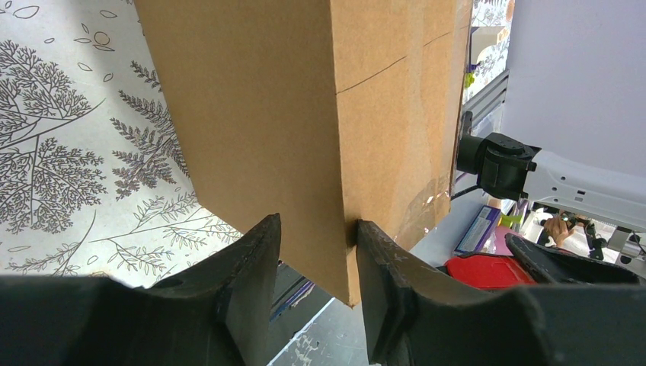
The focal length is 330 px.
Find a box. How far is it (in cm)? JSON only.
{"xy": [312, 84], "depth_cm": 11.7}
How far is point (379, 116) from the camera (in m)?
0.135
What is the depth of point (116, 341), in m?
0.035
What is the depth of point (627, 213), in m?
0.399
